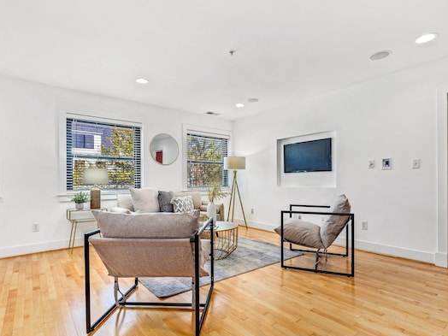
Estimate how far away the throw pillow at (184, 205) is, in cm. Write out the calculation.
Opposite edges: (171, 203), (193, 204)
True span ≈ 35.6 cm
Span in the image = √((193 - 171)² + (204 - 203)²) = 22 px
Focal length ≈ 260 px
Depth = focal length · true span / span in the image = 260 · 35.6 / 22 = 420.7 cm
